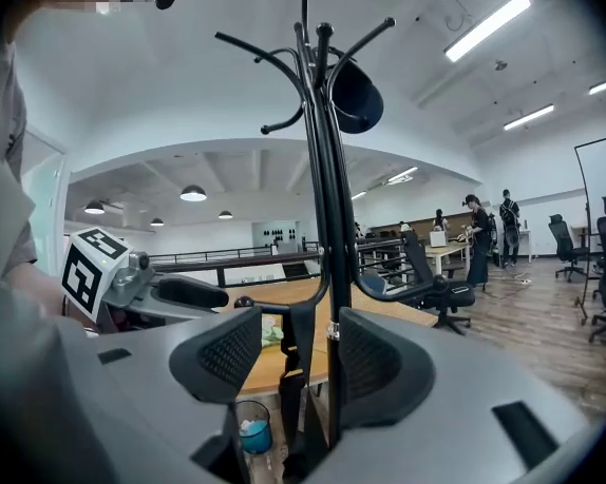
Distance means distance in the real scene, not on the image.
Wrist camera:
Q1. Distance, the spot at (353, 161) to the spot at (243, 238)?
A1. approx 502.7 centimetres

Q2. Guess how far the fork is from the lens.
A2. I can't tell, because I don't see any fork.

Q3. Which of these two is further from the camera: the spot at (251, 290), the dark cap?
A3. That's the spot at (251, 290).

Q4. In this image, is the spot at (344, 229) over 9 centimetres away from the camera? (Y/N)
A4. Y

